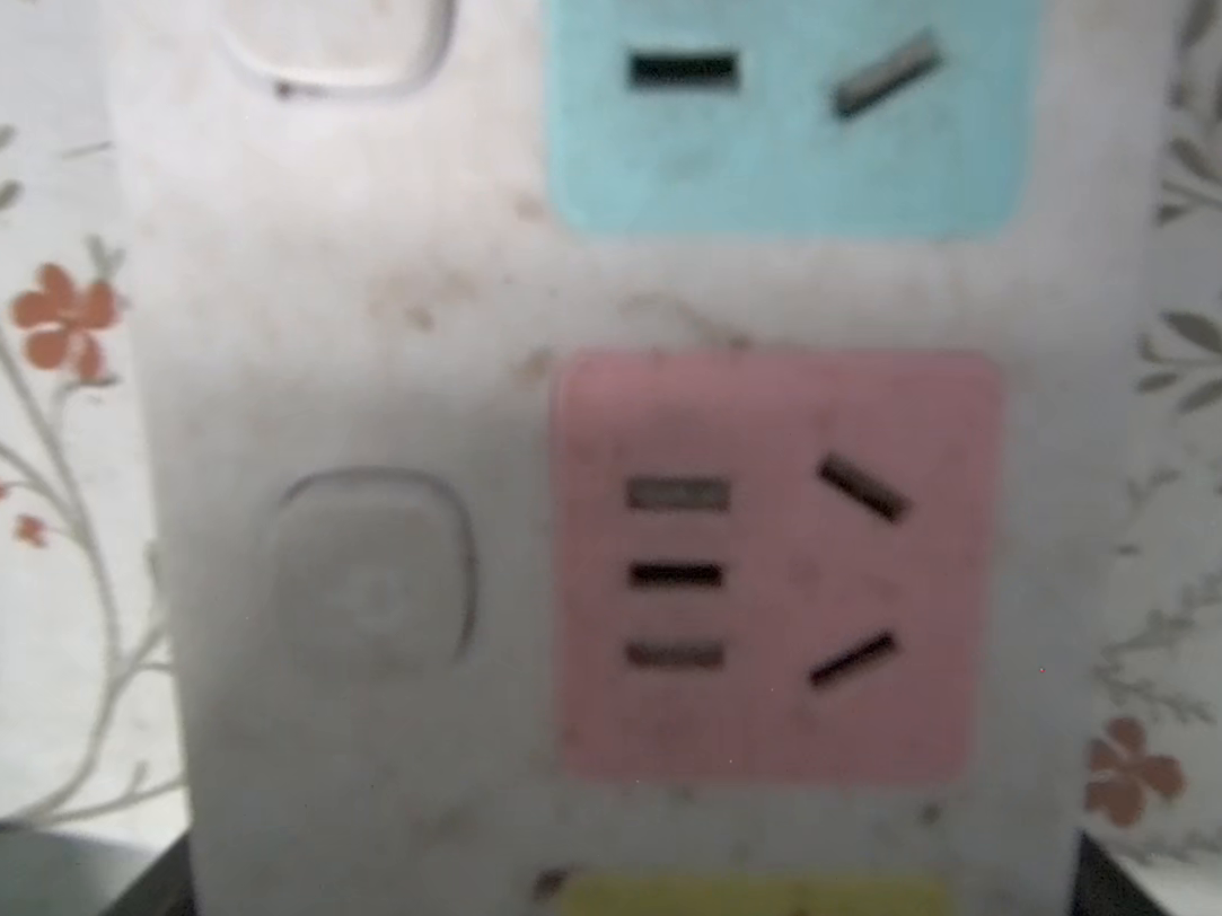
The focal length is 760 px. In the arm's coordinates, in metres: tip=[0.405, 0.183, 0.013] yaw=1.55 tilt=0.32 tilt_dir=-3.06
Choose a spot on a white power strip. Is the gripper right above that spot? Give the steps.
White power strip: pixel (521, 855)
Spot straight below the gripper: (627, 799)
Error right in the picture ≈ -0.007 m
Error up in the picture ≈ 0.016 m (as if seen from straight overhead; perspective puts the point's pixel below the landing spot)
Picture right, in the arm's axes = (cos(yaw), sin(yaw)) = (cos(1.55), sin(1.55)) = (0.021, 1.000)
Picture up, in the arm's axes = (-sin(yaw), cos(yaw)) = (-1.000, 0.021)
Move = error right × picture right + error up × picture up = -0.007 × (0.021, 1.000) + 0.016 × (-1.000, 0.021) = (-0.016, -0.007) m
Target = tip + move = (0.405, 0.183) + (-0.016, -0.007) = (0.389, 0.176) m
Distance to move = √((-0.016)² + (-0.007)²) = 0.017 m
Lined up (within 0.02 m)? 0.017 < 0.02, so yes
